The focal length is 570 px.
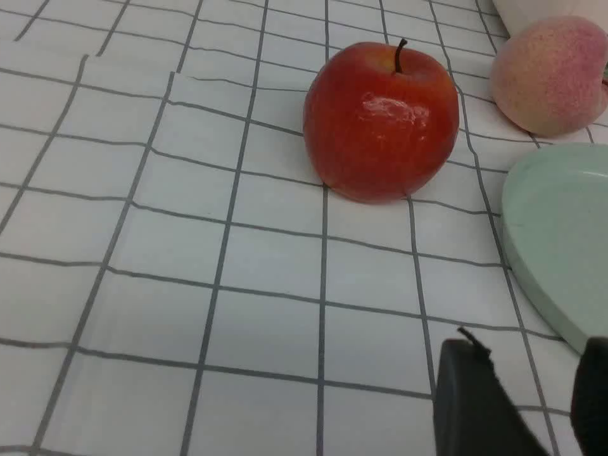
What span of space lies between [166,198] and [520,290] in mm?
182

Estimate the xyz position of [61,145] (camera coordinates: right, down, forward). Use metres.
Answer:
(-0.124, -0.042, 0.296)

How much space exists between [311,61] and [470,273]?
0.192 meters

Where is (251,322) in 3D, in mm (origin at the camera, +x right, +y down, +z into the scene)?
(-23, 41, 247)

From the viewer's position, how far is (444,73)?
271mm

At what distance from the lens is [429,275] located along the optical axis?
278 millimetres

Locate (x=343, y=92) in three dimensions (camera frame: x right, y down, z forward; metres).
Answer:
(0.018, -0.061, 0.258)

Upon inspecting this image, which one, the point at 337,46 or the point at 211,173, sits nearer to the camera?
the point at 211,173

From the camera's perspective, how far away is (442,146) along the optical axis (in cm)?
26.6

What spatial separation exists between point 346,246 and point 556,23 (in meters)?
0.197

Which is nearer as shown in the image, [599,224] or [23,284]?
[23,284]

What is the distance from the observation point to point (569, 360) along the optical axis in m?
0.260

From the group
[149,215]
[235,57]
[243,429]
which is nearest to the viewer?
[243,429]

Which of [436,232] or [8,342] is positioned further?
[436,232]

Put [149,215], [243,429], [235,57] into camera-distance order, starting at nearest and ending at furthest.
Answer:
[243,429] < [149,215] < [235,57]

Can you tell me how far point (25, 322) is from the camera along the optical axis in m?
0.228

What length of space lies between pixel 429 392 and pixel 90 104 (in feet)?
0.759

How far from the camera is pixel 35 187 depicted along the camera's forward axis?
0.278m

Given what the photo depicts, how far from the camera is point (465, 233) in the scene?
30.3 cm

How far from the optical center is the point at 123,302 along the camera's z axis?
0.244 metres

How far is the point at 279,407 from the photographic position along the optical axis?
0.739 feet

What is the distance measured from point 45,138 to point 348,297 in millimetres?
178

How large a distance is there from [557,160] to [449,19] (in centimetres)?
19.8
